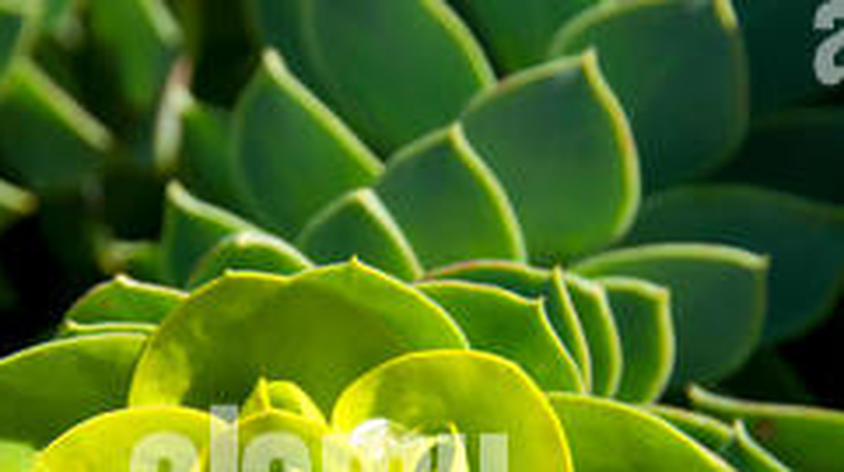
> Say the depth of the green leaf seen at (285, 333).
Approximately 0.242 m.
